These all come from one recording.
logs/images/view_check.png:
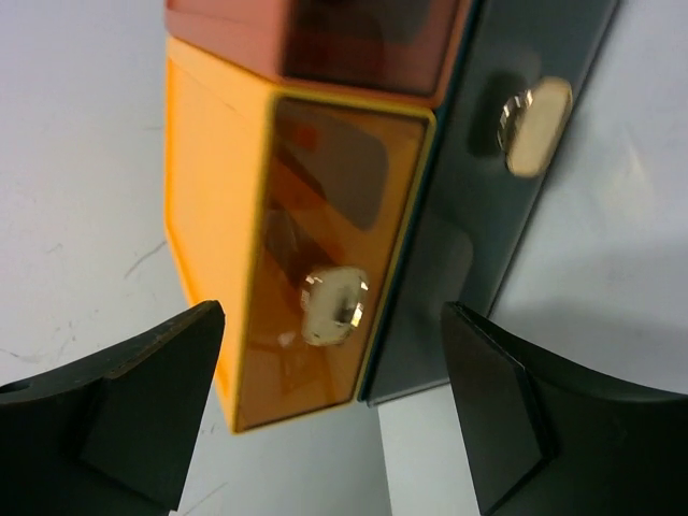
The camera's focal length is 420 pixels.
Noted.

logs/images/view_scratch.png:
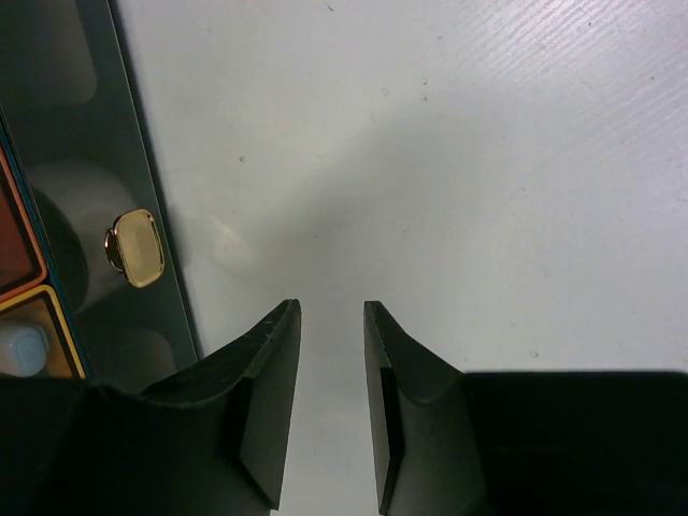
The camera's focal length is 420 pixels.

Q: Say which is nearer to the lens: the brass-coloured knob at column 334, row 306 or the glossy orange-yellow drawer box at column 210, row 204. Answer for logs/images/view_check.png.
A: The brass-coloured knob.
